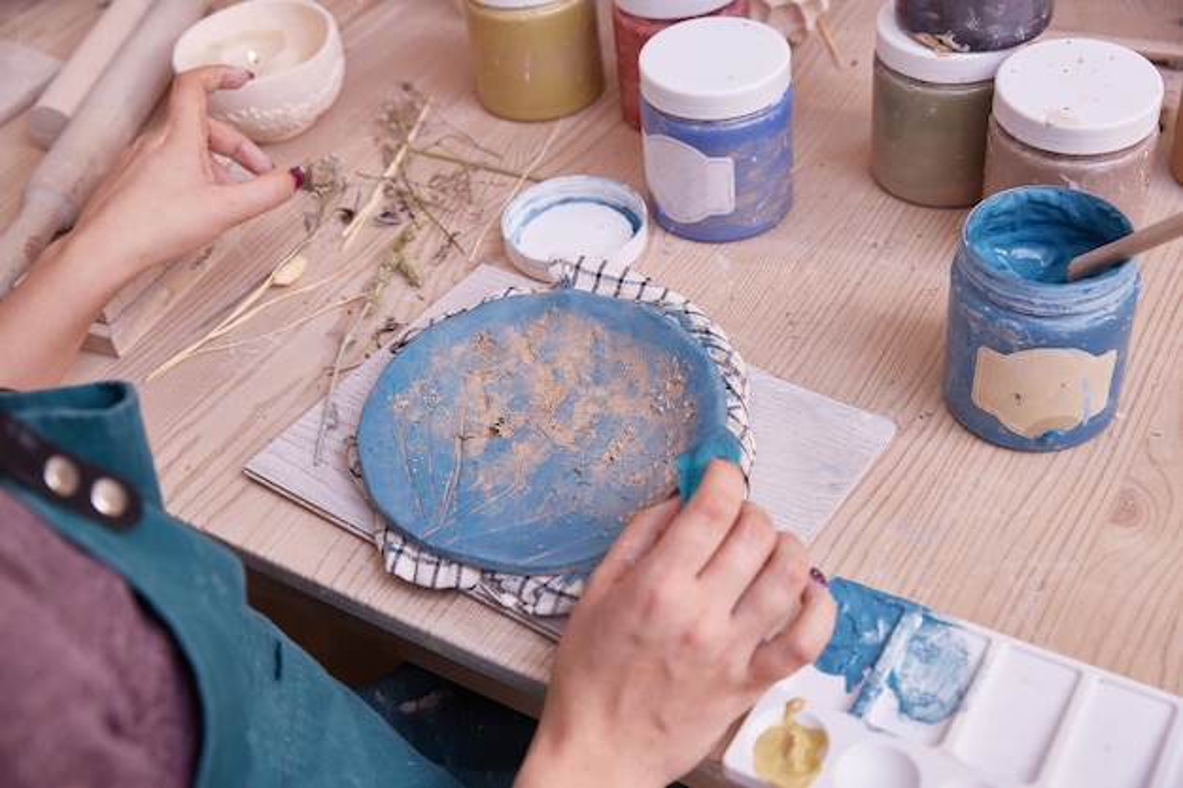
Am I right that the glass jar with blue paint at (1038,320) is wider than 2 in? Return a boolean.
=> true
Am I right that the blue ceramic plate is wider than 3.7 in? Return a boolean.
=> true
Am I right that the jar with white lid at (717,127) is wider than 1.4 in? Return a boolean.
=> true
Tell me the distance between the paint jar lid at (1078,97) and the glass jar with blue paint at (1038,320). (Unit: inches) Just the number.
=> 5.8
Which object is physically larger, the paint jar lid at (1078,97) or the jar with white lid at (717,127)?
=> jar with white lid
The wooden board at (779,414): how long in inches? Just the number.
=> 12.2
